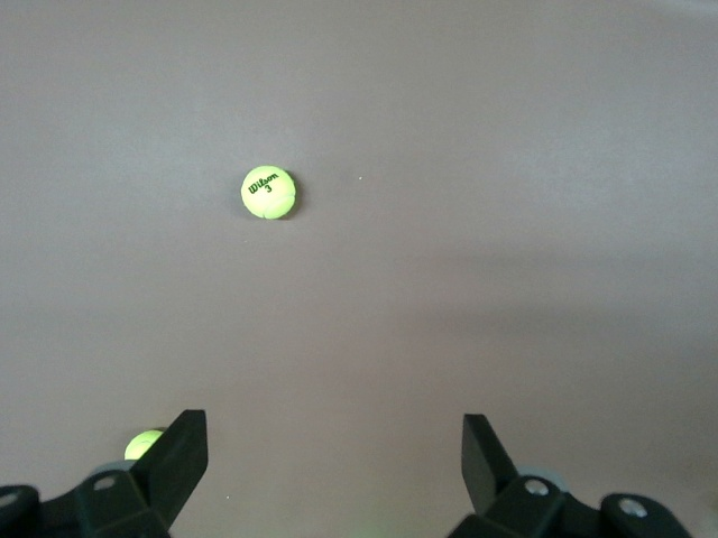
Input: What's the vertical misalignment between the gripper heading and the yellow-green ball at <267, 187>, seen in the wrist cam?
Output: 137 mm up in the tool frame.
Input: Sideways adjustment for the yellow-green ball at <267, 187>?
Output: It's 110 mm left.
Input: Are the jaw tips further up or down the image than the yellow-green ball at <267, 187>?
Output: The jaw tips are further down in the image.
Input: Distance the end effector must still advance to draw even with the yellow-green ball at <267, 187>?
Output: Approx. 396 mm.
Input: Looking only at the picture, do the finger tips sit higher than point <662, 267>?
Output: No.
